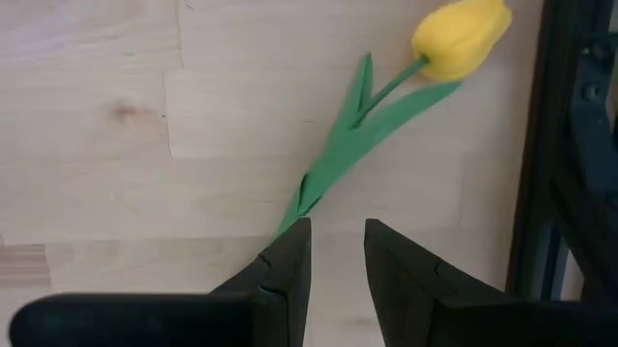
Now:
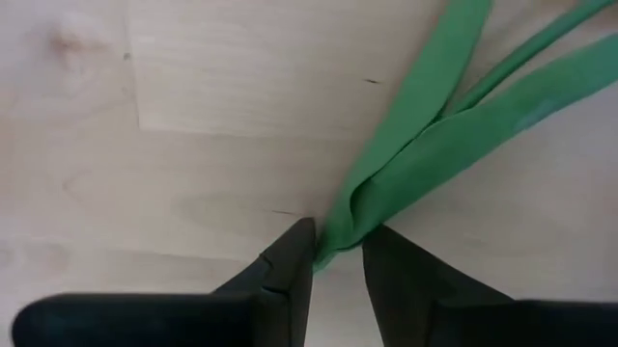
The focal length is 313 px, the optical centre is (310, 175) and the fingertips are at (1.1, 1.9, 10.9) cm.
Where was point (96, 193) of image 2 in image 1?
[140, 200]
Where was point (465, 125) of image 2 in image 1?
[349, 140]
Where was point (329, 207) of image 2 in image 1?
[291, 195]
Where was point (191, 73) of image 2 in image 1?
[203, 123]
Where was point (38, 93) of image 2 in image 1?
[104, 141]
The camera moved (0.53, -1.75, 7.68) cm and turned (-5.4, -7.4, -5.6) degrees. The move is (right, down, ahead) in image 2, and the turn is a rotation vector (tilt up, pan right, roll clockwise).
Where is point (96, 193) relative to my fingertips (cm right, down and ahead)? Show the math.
Match in image 1: (140, 200)
Lens distortion: small
Corrected for the turn = (140, 200) rotated by (5.4, 7.4, 5.6) degrees = (189, 156)
Disparity in x = 189 - 96 = 93 px
Pixels from centre = 189 - 310 = -121 px
Depth = (focal length * move right - pixels from centre * move ahead) / disparity = (313 * 0.53 - (-121) * 7.68) / 93 = (165.89 - (-929.28)) / 93 = 1095.17 / 93 = 11.8 cm
Right of the camera = (x - centre x) * depth / focal length = (96 - 310) * 11.8 / 313 = -8.1 cm
Down from the camera = (y - centre y) * depth / focal length = (193 - 175) * 11.8 / 313 = 0.7 cm
Offset = (right, down, depth) - fingertips = (-8.1, 0.7, 11.8) - (1.1, 1.9, 10.9) = (-9.2, -1.2, 0.9) cm
Is that point where the fingertips would close? no
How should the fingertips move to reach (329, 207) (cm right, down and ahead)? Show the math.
Match in image 1: (291, 195)
Lens distortion: small
Corrected for the turn = (291, 195) rotated by (5.4, 7.4, 5.6) degrees = (331, 166)
Disparity in y = 166 - 207 = -41 px
Pixels from centre = 166 - 175 = -9 px
Depth = (focal length * move down - pixels from centre * move ahead) / disparity = (313 * (-1.75) - (-9) * 7.68) / (-41) = (-547.75 - (-69.12)) / (-41) = -478.63 / (-41) = 11.7 cm
Right of the camera = (x - centre x) * depth / focal length = (329 - 310) * 11.7 / 313 = 0.7 cm
Down from the camera = (y - centre y) * depth / focal length = (207 - 175) * 11.7 / 313 = 1.2 cm
Offset = (right, down, depth) - fingertips = (0.7, 1.2, 11.7) - (1.1, 1.9, 10.9) = (-0.4, -0.7, 0.8) cm
Is that point where the fingertips would close? maybe
